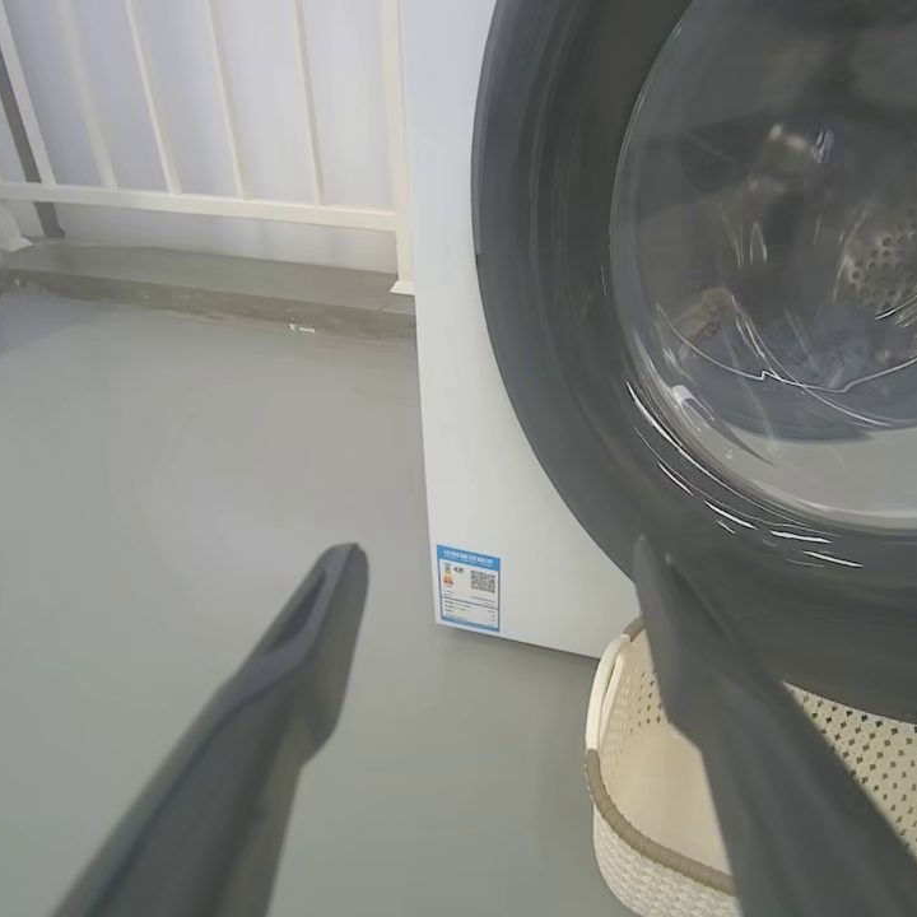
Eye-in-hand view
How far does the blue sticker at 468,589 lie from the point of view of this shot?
64.9 centimeters
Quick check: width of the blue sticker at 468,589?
7.0 centimeters
